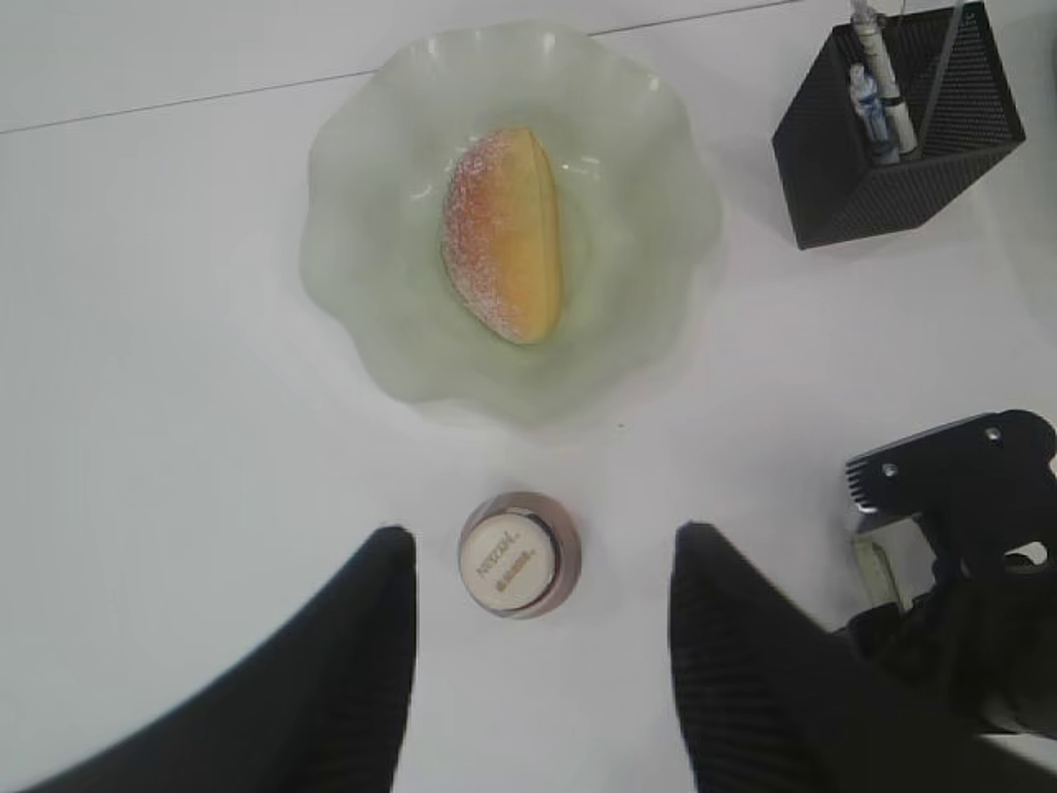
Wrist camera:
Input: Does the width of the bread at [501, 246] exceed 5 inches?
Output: No
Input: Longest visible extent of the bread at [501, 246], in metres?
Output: 0.109 metres
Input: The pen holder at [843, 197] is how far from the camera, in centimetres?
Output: 39.9 centimetres
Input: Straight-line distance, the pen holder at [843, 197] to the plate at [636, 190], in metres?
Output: 0.111 metres
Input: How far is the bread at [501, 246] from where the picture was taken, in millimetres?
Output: 410 millimetres
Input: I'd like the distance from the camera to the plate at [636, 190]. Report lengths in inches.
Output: 18.1 inches
